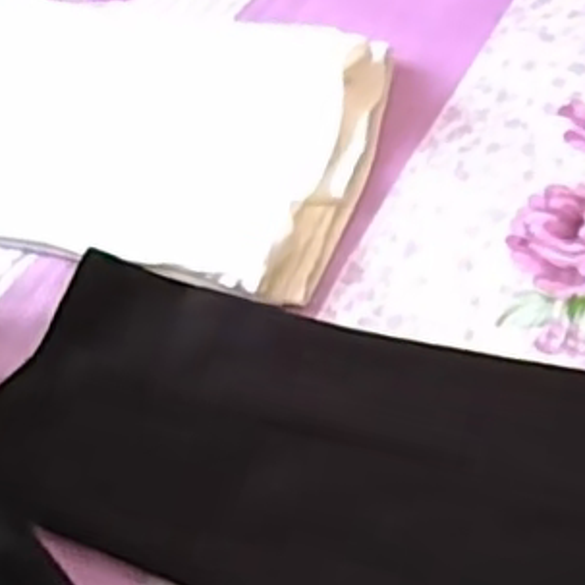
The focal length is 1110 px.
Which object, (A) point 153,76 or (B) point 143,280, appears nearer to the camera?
(B) point 143,280

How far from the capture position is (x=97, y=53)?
84.2 centimetres

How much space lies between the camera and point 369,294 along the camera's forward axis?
673mm

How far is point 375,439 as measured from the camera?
56.9cm

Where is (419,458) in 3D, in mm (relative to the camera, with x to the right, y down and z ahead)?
(65, 84, 556)

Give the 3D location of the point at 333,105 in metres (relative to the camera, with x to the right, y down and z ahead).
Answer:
(0.028, -0.124, 0.739)

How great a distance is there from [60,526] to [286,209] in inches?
9.40

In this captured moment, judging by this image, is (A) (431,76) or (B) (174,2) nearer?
(A) (431,76)

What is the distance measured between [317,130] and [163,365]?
0.20m

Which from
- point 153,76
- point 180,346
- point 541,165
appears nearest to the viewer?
point 180,346

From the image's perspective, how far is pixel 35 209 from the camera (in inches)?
29.16

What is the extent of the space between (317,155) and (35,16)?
281mm

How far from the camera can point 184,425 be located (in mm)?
611

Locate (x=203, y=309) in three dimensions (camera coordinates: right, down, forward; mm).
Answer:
(-52, 11, 668)

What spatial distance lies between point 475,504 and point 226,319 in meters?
0.20

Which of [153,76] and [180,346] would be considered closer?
[180,346]

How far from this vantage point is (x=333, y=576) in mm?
551

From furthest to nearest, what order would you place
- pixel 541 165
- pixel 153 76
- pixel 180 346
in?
pixel 153 76 > pixel 541 165 > pixel 180 346

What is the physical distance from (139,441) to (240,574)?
0.310 feet

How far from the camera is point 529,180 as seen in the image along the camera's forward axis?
2.337 ft

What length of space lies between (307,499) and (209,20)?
0.43 m

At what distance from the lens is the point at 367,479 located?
562mm

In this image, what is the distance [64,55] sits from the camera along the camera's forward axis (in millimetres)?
840
